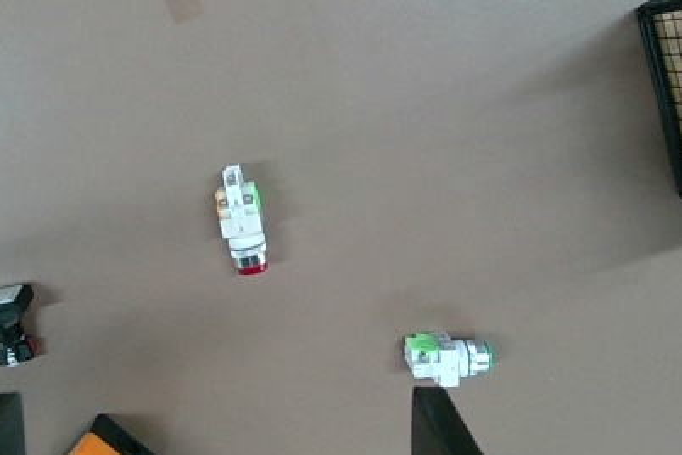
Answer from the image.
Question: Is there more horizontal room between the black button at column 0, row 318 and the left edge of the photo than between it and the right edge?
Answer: no

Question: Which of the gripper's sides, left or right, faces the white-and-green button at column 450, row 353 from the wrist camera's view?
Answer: right

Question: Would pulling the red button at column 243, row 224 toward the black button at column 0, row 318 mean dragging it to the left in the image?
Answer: yes

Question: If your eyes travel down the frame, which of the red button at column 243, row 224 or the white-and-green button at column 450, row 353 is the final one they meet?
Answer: the white-and-green button

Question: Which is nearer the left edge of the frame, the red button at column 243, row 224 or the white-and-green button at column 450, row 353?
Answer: the red button

